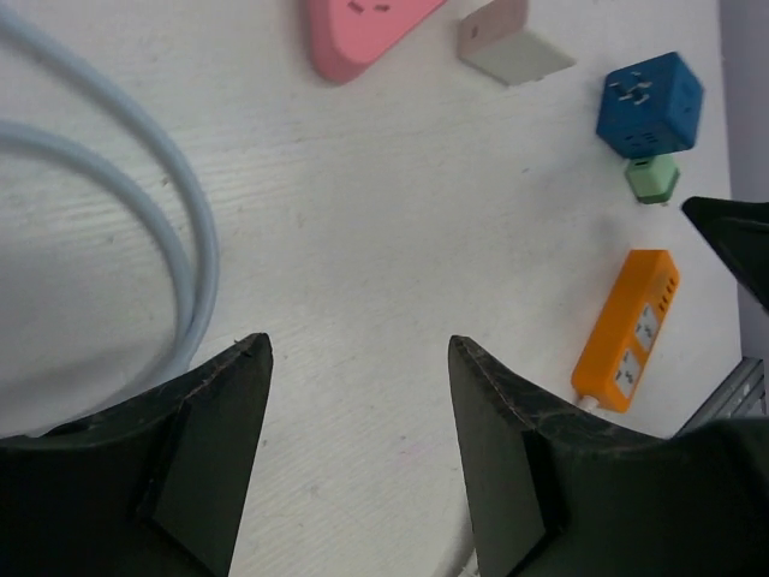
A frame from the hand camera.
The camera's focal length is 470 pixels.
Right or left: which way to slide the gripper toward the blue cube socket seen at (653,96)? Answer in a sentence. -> I'd say right.
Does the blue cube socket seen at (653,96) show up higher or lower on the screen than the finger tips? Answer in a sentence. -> In the photo, the blue cube socket seen at (653,96) appears higher than the finger tips.
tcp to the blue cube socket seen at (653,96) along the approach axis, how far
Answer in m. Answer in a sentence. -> The blue cube socket seen at (653,96) is 0.282 meters ahead.
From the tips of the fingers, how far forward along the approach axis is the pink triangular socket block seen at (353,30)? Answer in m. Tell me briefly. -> 0.163 meters or so.
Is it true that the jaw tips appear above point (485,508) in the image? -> Yes.
